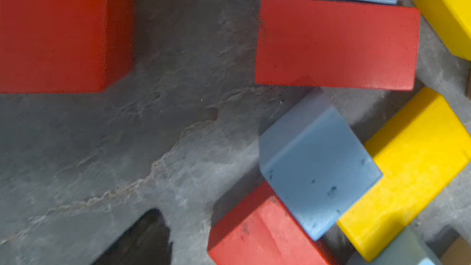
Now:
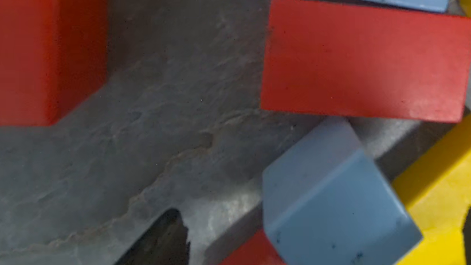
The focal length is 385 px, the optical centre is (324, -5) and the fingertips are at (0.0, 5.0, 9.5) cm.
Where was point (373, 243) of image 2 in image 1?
[343, 179]
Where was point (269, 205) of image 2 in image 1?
[263, 159]
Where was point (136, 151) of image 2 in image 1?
[157, 123]
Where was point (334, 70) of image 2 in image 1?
[311, 51]
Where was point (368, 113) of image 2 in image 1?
[339, 84]
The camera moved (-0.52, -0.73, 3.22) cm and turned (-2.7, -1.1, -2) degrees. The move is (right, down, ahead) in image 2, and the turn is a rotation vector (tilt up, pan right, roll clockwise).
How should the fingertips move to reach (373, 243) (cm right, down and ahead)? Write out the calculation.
In image 1: (343, 179)
Lens distortion: small
Corrected for the turn = (343, 179) rotated by (2.7, 1.1, 2) degrees = (344, 158)
Parallax in y = 158 - 243 = -85 px
Pixels from centre = 158 - (-5) = 163 px
Depth = (focal length * move down - pixels from centre * move ahead) / parallax = (385 * (-0.73) - 163 * 3.22) / (-85) = (-281.05 - 524.86) / (-85) = -805.91 / (-85) = 9.5 cm
Right of the camera ~ 1.2 cm
Down from the camera ~ 5.7 cm
Offset = (right, down, depth) - fingertips = (1.2, 5.7, 9.5) - (0.0, 5.0, 9.5) = (1.2, 0.7, 0.0) cm
Is that point where the fingertips would close? yes
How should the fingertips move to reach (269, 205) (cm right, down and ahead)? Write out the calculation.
In image 1: (263, 159)
Lens distortion: small
Corrected for the turn = (263, 159) rotated by (2.7, 1.1, 2) degrees = (266, 135)
Parallax in y = 135 - 205 = -70 px
Pixels from centre = 135 - (-5) = 140 px
Depth = (focal length * move down - pixels from centre * move ahead) / parallax = (385 * (-0.73) - 140 * 3.22) / (-70) = (-281.05 - 450.8) / (-70) = -731.85 / (-70) = 10.5 cm
Right of the camera ~ -1.5 cm
Down from the camera ~ 5.3 cm
Offset = (right, down, depth) - fingertips = (-1.5, 5.3, 10.5) - (0.0, 5.0, 9.5) = (-1.5, 0.3, 1.0) cm
Is that point where the fingertips would close? maybe
